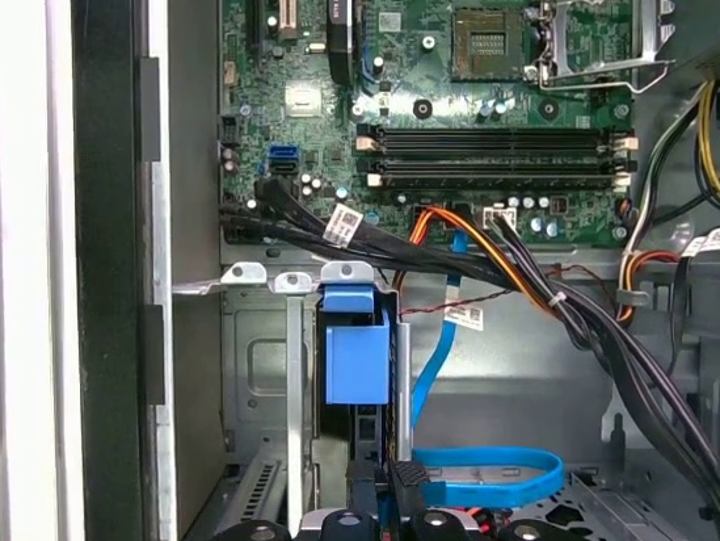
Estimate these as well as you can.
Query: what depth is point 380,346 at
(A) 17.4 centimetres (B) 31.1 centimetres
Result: A
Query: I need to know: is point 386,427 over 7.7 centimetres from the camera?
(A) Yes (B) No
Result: A
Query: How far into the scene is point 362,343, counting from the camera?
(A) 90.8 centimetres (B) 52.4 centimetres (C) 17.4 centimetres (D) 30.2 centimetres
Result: C
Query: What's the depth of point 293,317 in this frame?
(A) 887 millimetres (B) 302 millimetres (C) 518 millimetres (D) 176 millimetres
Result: D
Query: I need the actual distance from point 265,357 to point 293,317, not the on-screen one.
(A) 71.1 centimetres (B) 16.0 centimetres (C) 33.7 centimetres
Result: B
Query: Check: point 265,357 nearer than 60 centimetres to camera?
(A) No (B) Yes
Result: B
